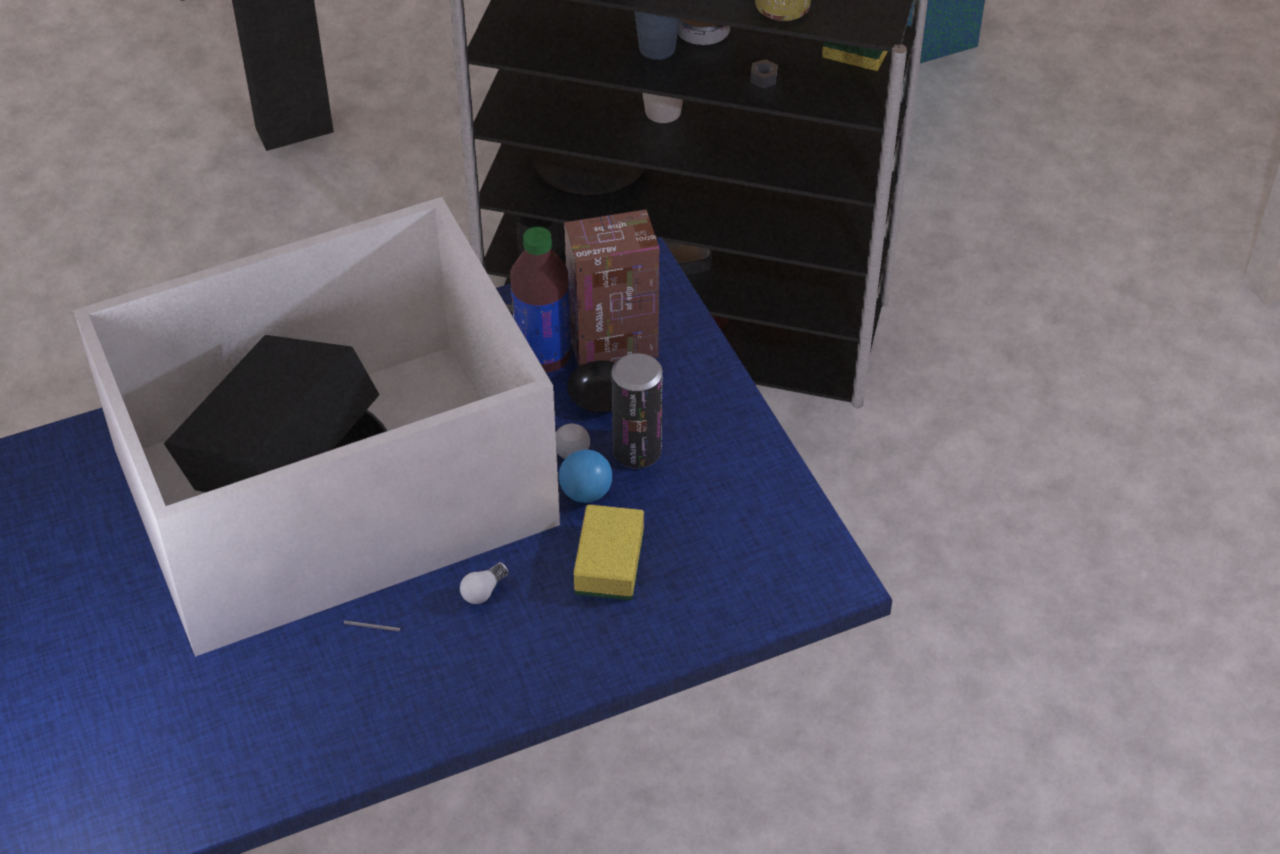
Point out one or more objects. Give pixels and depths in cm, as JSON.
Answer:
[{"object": "ball", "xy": [585, 476], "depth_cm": 216.1}, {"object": "box", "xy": [272, 412], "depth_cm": 205.3}]

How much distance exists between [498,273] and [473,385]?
1.226 meters

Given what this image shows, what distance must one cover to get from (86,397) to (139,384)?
1.412 m

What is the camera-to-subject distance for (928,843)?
296.0 cm

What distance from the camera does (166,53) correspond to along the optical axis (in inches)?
162.98

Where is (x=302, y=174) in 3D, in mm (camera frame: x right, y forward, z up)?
(-640, 3901, 479)

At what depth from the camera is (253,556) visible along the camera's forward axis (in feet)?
6.570

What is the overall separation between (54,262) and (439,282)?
1.709m

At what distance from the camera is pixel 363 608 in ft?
6.926

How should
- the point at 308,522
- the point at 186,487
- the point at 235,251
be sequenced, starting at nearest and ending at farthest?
the point at 308,522 < the point at 186,487 < the point at 235,251

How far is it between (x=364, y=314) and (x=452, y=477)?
0.290 meters

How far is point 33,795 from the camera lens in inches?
77.44

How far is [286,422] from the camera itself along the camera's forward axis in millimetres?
2035

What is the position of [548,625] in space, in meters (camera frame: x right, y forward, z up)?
(-0.093, 2.097, -0.202)

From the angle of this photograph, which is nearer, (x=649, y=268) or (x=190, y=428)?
(x=190, y=428)

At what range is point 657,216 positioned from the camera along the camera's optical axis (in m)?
3.373

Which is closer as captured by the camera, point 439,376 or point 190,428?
point 190,428

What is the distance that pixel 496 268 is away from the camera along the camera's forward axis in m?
3.508
